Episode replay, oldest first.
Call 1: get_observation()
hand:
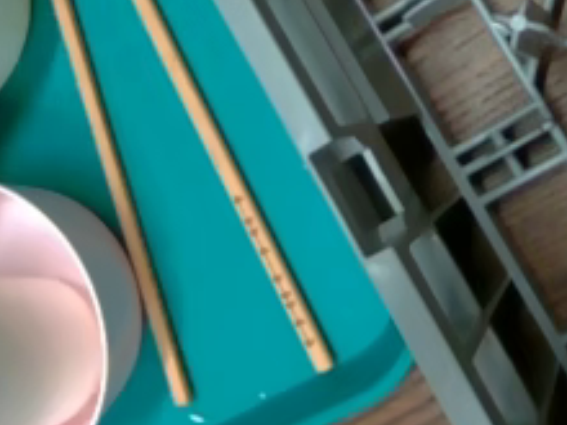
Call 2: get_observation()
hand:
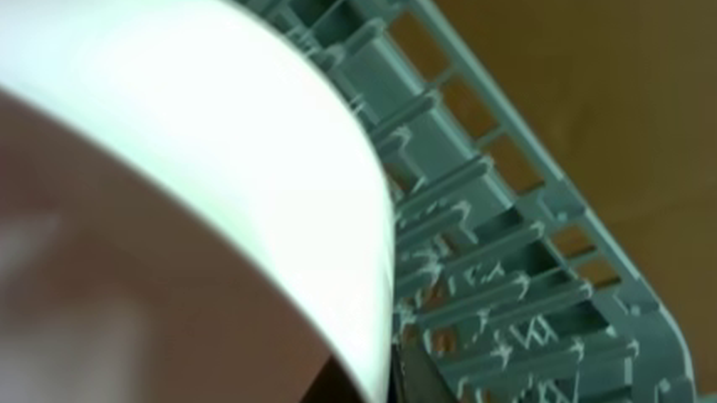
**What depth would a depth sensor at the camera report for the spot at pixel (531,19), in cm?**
44.5 cm

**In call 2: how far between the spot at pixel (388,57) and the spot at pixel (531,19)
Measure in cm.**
15.4 cm

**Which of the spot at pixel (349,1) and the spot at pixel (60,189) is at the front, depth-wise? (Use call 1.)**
The spot at pixel (349,1)

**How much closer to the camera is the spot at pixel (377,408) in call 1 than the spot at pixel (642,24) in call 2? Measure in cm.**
8.4 cm

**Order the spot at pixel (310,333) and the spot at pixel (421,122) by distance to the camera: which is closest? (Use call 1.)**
The spot at pixel (421,122)

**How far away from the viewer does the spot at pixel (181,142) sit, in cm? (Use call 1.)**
33.2 cm

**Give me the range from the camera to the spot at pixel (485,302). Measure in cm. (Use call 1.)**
25.8 cm

